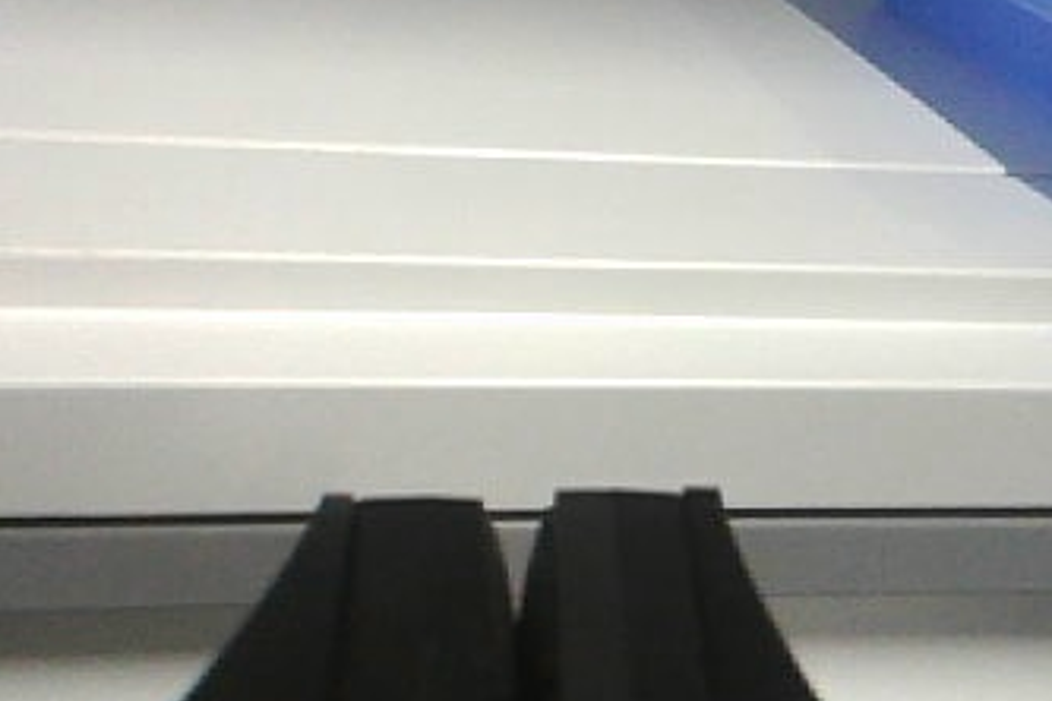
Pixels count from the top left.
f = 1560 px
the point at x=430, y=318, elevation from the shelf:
0.0 cm
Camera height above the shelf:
12.3 cm
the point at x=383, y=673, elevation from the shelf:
6.1 cm
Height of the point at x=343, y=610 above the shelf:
6.0 cm
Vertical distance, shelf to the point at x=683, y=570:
6.1 cm
